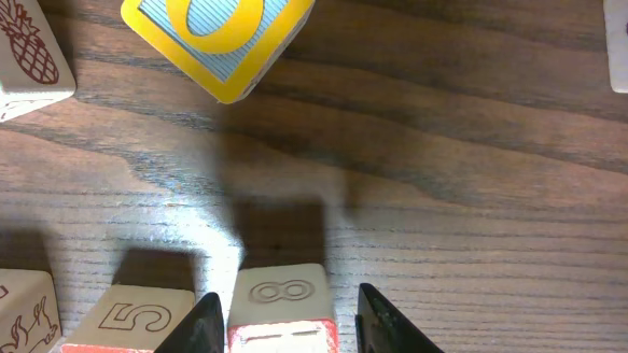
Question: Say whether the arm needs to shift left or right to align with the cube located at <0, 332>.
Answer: left

